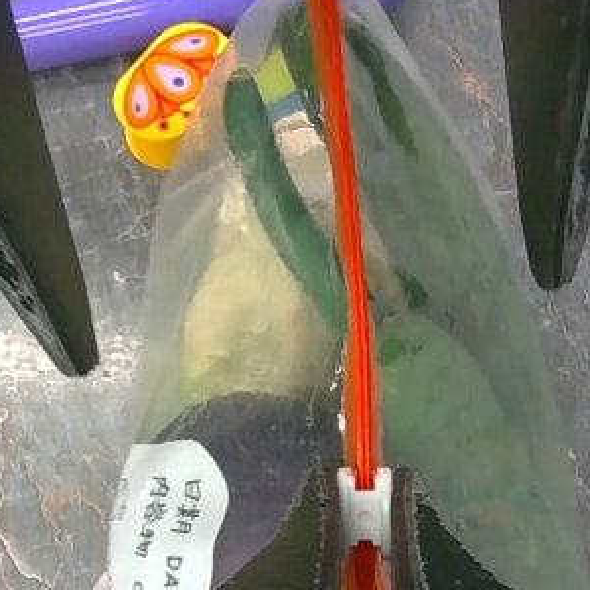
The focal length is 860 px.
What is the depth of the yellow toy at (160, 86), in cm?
38.8
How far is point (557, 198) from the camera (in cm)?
14.7
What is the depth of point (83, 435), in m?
0.380
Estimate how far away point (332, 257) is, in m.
0.168
